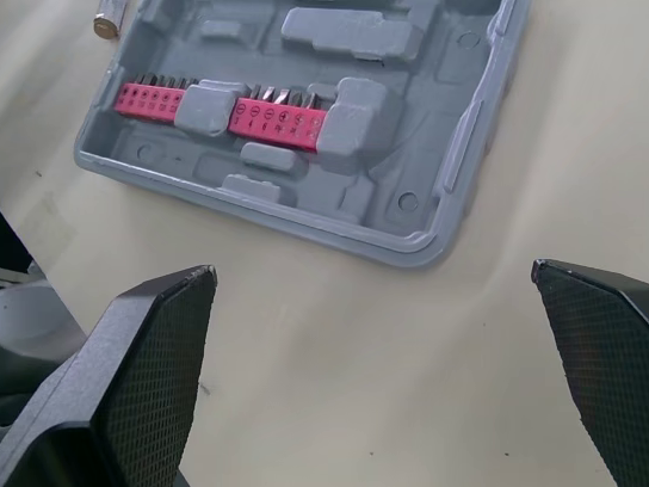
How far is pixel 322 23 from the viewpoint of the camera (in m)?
0.205

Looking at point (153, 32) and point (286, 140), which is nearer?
point (286, 140)

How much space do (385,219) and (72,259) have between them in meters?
0.172

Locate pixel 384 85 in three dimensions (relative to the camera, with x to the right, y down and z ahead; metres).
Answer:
(0.025, -0.065, 0.190)

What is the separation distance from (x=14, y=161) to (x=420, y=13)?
10.34 inches

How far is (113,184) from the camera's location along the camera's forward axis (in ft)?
0.829

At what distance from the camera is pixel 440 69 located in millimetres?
184

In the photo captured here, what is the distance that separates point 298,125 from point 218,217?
2.28 inches

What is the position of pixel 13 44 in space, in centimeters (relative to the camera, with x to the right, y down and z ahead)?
(-22.8, -14.6, 33.9)

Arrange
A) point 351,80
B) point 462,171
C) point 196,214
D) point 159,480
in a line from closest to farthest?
point 159,480 → point 462,171 → point 351,80 → point 196,214

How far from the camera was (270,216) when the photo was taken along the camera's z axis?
0.633 ft

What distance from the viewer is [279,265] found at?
7.75 inches

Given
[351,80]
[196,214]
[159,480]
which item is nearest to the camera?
[159,480]

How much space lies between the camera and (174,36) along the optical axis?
254 millimetres

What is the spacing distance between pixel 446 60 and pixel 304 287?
0.349 feet

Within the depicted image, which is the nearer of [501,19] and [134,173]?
[501,19]

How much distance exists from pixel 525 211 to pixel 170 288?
128 millimetres

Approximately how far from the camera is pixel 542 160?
0.165 m

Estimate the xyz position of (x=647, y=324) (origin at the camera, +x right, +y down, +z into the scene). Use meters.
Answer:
(0.046, 0.011, 0.066)

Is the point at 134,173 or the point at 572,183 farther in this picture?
the point at 134,173

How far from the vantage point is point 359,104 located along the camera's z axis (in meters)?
0.185

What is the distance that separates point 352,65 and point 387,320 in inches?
4.32

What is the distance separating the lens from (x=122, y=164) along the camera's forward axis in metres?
0.227
